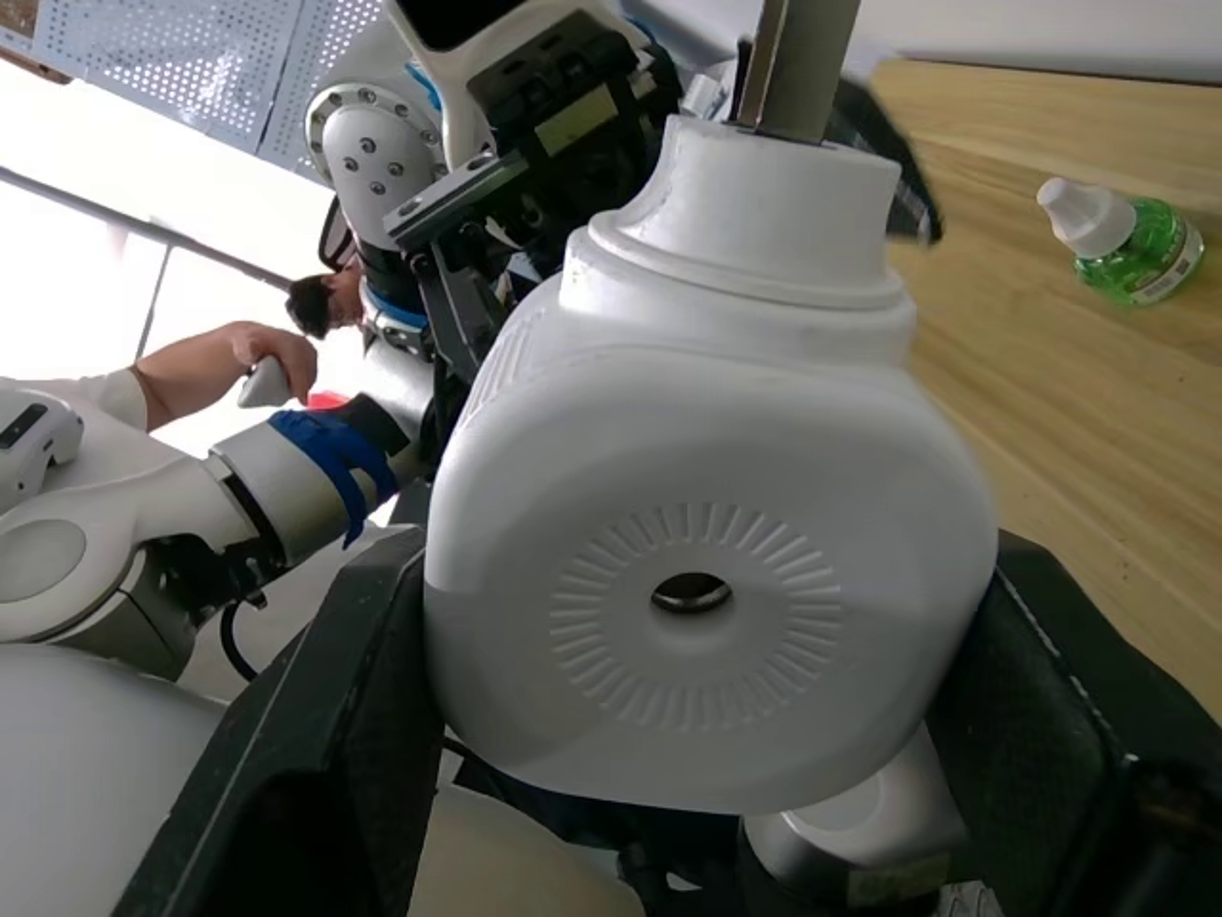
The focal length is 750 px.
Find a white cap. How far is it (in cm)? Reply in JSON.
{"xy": [1093, 218], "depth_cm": 32.7}
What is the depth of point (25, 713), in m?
0.22
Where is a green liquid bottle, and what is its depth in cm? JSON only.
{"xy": [1138, 249], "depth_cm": 33.1}
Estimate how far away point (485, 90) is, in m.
0.17
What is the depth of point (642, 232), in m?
0.07
